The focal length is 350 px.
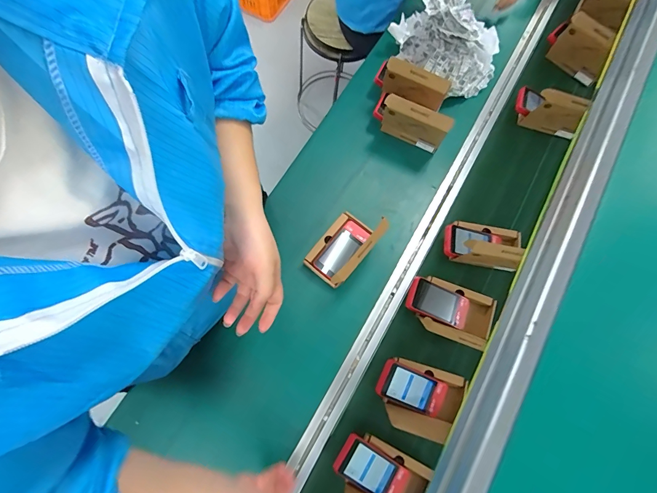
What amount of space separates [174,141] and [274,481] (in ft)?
1.651

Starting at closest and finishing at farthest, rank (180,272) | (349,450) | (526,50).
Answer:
(180,272) < (349,450) < (526,50)

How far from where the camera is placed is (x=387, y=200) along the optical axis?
0.746 m

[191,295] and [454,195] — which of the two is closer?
[191,295]

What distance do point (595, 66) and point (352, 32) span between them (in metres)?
0.761

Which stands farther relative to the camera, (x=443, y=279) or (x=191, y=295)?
(x=443, y=279)

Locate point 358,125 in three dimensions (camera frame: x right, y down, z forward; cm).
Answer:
(7.2, -28.7, 83.4)

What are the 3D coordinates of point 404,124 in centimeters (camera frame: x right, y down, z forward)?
(15.9, -25.4, 73.5)

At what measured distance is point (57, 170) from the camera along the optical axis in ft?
0.740

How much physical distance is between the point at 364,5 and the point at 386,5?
0.076 metres

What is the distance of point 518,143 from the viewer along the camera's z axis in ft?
2.650

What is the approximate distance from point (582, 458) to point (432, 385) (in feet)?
1.470

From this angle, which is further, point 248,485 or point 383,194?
point 383,194

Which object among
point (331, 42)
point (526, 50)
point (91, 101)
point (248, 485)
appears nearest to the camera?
point (91, 101)

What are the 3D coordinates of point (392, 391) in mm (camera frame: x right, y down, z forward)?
(108, 245, 597)

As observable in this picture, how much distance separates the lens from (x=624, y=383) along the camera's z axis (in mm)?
713

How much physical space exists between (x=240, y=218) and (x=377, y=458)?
1.488ft

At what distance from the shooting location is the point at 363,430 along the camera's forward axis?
2.055 ft

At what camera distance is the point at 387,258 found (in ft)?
2.335

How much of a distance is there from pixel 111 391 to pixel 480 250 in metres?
0.561

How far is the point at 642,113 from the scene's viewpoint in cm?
45.7

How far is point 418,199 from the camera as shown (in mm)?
745

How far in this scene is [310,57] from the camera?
5.889 ft
